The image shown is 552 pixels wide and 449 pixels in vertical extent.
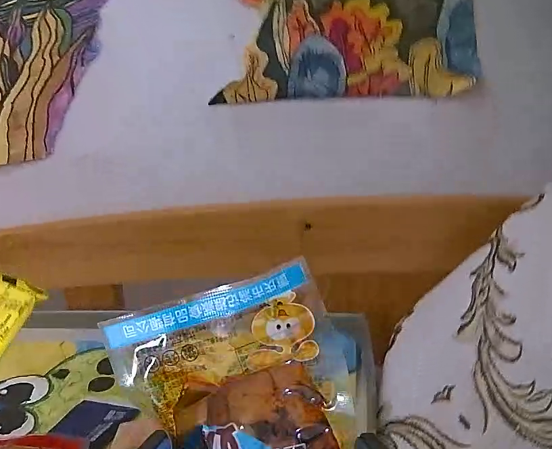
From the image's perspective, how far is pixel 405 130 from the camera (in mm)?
429

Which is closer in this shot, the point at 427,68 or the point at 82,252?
the point at 82,252

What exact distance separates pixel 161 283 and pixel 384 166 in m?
0.212

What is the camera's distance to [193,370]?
143 millimetres

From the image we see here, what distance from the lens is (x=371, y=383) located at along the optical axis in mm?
263

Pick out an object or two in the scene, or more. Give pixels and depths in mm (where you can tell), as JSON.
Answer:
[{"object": "dark blue packet", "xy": [98, 421], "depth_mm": 284}, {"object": "painted box", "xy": [364, 344]}, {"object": "clear blue-edged snack pouch", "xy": [232, 385]}]

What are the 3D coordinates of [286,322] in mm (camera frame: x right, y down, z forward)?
(3, 30, 155)

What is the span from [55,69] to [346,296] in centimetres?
34.8

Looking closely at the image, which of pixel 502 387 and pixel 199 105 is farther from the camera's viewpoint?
pixel 199 105

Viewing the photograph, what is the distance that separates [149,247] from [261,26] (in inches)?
8.64

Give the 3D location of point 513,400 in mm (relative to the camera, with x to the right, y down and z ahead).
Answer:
(108, 75, 199)

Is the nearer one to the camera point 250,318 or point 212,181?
point 250,318

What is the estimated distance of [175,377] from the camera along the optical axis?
0.142m

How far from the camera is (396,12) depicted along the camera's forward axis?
1.384 feet

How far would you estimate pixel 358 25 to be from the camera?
42.6 cm

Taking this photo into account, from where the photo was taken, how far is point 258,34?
0.434 m

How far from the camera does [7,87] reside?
454mm
